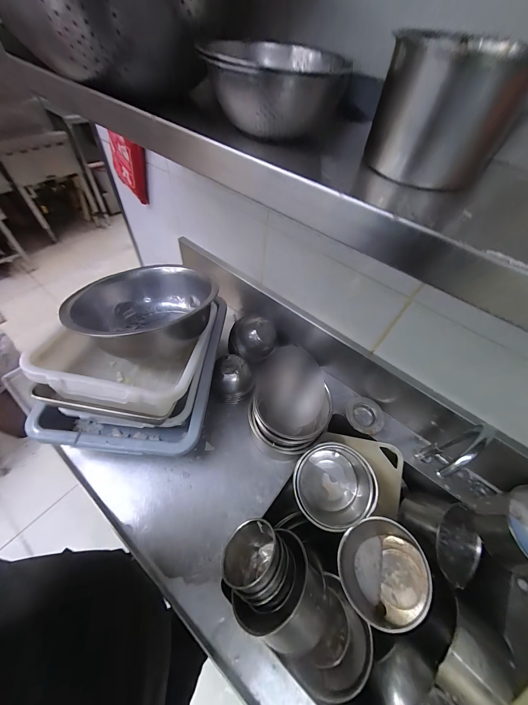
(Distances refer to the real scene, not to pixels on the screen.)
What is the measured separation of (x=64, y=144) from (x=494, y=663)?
9.423 ft

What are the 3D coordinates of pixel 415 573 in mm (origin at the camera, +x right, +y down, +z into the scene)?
(334, 486, 560)

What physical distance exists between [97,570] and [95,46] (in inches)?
28.46

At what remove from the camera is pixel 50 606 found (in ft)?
1.214

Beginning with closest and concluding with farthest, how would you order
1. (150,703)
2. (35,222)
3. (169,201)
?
(150,703)
(169,201)
(35,222)

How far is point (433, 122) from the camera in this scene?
0.262 meters

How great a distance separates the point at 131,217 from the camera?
3.650 feet

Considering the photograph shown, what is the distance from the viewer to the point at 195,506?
0.617m

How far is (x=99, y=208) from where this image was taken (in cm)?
217.4

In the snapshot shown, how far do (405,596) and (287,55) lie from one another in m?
1.002

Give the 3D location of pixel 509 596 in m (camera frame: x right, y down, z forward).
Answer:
(0.540, 0.534, 0.558)

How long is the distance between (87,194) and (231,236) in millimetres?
1831

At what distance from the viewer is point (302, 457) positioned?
662 millimetres

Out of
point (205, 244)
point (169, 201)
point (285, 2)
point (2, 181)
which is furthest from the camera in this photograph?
point (2, 181)

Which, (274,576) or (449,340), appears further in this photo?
(449,340)

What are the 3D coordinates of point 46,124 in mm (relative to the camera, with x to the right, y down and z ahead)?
(-1498, -1570, 1751)

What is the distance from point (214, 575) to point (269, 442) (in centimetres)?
29.3

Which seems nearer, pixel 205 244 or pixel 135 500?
pixel 135 500

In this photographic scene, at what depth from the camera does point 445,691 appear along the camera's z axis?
0.469 meters

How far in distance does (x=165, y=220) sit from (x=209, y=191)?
1.078 ft

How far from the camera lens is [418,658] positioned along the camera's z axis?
0.468 meters

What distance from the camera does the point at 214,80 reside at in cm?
32.3

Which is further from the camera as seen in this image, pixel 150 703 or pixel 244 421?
pixel 244 421
